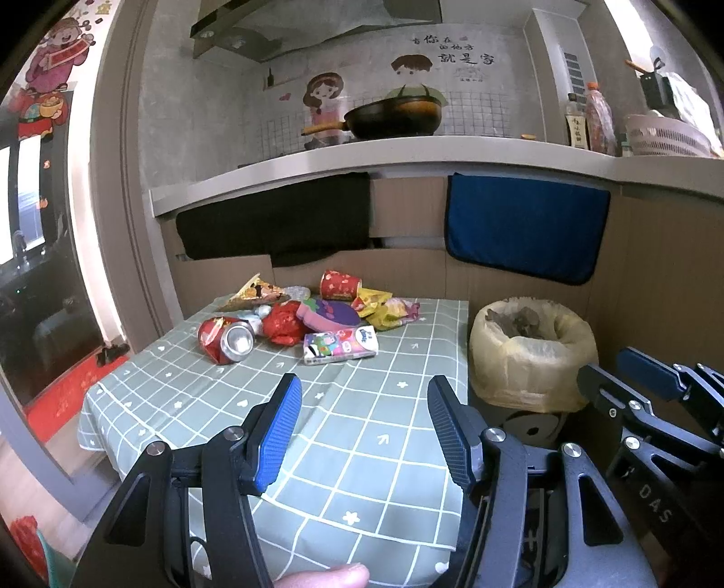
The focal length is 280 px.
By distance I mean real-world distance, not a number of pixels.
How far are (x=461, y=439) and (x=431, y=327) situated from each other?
1.397ft

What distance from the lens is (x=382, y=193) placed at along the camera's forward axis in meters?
0.556

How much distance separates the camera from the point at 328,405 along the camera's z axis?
324 mm

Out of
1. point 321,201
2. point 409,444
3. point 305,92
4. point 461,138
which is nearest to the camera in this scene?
point 409,444

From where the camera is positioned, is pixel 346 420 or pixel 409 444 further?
pixel 346 420

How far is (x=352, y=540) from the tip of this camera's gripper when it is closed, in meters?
0.158

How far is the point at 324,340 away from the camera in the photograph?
16.45 inches

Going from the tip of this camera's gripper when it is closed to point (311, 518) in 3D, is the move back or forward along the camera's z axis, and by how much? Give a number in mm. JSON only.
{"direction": "forward", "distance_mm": 54}

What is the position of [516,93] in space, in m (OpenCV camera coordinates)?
(0.606, -0.842, 0.734)

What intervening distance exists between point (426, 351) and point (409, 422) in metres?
0.152

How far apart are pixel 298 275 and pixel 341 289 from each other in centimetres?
14.9

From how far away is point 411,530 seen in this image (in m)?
0.171

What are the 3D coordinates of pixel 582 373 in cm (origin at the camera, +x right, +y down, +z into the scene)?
(12.4, 3.8, 11.9)

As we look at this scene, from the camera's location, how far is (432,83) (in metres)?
0.824

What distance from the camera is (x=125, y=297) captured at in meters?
0.698

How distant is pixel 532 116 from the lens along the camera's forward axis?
758 millimetres

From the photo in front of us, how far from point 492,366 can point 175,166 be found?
3.908ft

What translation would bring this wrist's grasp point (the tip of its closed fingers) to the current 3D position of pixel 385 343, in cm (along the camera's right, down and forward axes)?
(3.7, 2.6, 32.8)

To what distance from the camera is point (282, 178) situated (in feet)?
1.943

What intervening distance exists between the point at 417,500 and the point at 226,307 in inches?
17.20

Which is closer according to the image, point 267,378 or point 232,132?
point 267,378

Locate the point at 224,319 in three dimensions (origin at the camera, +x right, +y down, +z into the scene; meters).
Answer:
(-0.243, 0.023, 0.446)

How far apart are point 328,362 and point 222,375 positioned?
172mm

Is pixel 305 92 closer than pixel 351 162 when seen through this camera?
No

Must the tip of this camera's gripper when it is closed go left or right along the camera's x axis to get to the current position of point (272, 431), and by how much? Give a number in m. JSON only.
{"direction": "left", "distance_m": 0.029}

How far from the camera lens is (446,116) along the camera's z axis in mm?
874

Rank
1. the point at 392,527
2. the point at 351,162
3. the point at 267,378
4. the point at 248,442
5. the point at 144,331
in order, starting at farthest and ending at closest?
the point at 144,331 → the point at 351,162 → the point at 267,378 → the point at 392,527 → the point at 248,442
